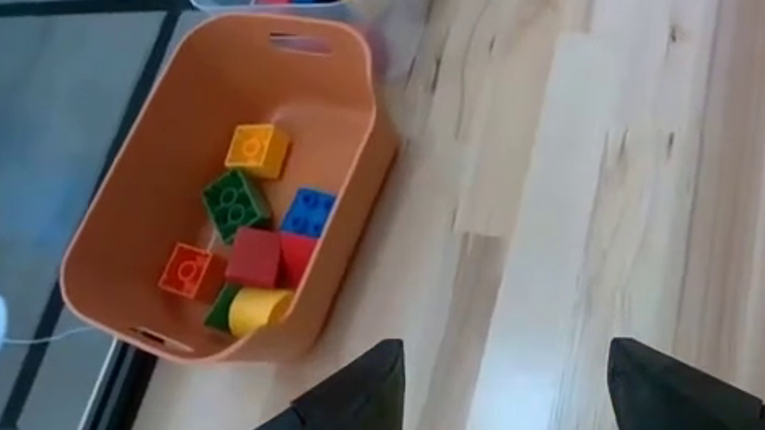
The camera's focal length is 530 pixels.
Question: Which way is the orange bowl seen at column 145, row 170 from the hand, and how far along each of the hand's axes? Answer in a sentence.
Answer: The end effector reaches the orange bowl seen at column 145, row 170 with its fingertips after moving 20.8 cm to the left, 0.4 cm up and 23.5 cm forward.

